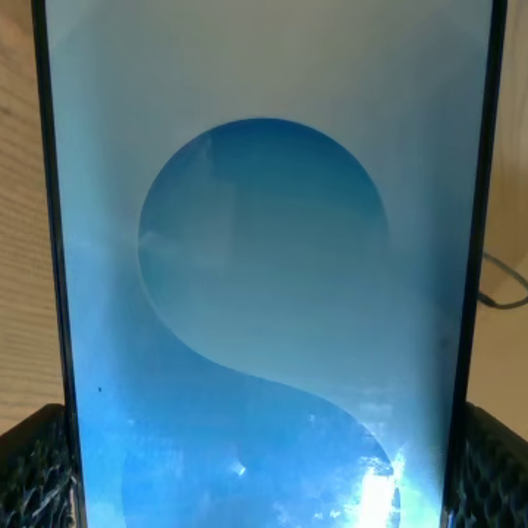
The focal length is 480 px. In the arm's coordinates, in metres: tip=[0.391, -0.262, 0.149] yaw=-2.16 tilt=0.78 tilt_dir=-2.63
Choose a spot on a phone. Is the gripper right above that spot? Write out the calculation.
Phone: pixel (270, 126)
Where the gripper would land: (264, 433)
Error right in the image ≈ 0.018 m
Error up in the image ≈ 0.052 m
Image right, in the arm's axes = (cos(yaw), sin(yaw)) = (cos(-2.16), sin(-2.16)) = (-0.556, -0.831)
Image up, in the arm's axes = (-sin(yaw), cos(yaw)) = (0.831, -0.556)
Move = error right * image right + error up * image up = 0.018 * (-0.556, -0.831) + 0.052 * (0.831, -0.556) = (0.033, -0.044) m
Goal = tip + move = (0.391, -0.262) + (0.033, -0.044) = (0.424, -0.306) m
Length of the move = sqrt(0.033^2 + (-0.044)^2) = 0.055 m
Lined up (within 0.02 m)? 0.055 >= 0.02, so no
